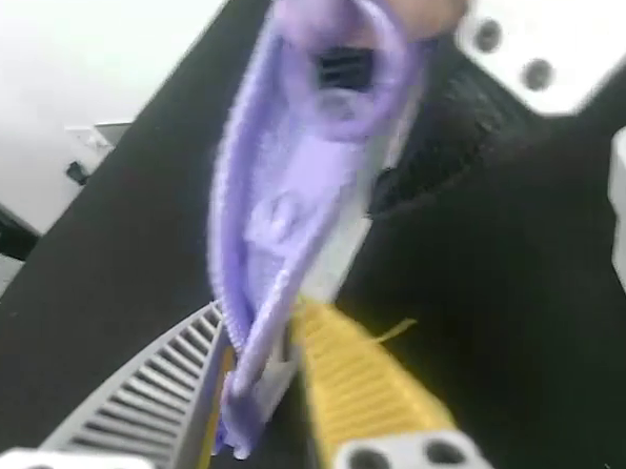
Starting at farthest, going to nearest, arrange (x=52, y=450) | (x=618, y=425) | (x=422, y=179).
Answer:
(x=618, y=425), (x=422, y=179), (x=52, y=450)

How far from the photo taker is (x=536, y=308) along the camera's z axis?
253 mm

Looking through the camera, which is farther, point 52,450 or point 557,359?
point 557,359

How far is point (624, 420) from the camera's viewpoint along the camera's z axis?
0.686ft

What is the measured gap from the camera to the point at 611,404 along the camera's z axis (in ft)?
0.704

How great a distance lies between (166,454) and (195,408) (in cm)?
1.3

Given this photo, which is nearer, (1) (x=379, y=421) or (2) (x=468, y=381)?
(1) (x=379, y=421)

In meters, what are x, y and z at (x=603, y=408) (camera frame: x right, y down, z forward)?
(0.127, 0.076, 0.215)

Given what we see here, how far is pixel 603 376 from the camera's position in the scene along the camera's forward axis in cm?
22.2

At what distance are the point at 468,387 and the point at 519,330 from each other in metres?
0.039

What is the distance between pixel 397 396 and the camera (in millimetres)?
94

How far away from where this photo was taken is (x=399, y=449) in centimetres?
7.6

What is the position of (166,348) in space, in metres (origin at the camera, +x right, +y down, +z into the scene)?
(-0.033, 0.026, 0.107)

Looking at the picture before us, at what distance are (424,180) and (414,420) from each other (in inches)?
3.37

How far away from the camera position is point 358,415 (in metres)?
0.089

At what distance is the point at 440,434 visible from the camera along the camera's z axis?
0.261 ft

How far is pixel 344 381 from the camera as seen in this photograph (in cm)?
9.8

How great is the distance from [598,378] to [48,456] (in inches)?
9.00

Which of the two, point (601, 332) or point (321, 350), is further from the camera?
point (601, 332)

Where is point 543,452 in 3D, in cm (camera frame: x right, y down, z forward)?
(10.2, 9.6, 21.7)

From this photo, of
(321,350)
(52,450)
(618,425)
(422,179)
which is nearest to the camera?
(52,450)

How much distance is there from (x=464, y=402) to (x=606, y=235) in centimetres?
11.5
